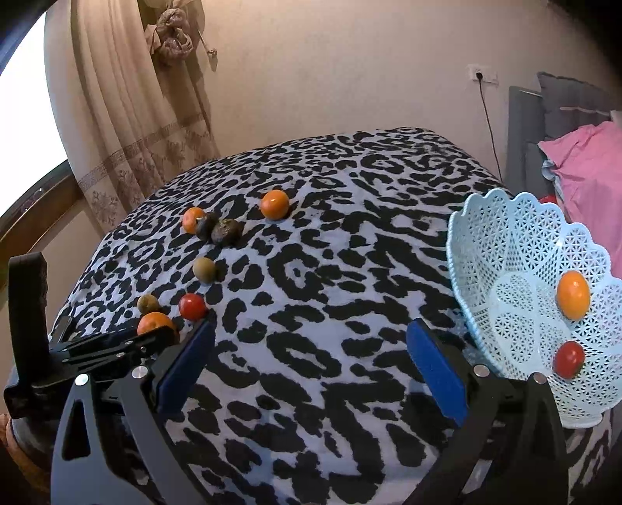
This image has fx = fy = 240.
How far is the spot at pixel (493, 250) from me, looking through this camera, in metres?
The depth is 0.173 m.
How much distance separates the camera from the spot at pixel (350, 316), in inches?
7.2 in from the camera.
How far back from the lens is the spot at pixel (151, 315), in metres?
Estimated at 0.187 m.
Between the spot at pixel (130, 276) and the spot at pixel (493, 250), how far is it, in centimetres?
Estimated: 46.4 cm.
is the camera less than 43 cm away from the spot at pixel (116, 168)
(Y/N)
N
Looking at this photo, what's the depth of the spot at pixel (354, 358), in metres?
Its depth is about 0.158 m.
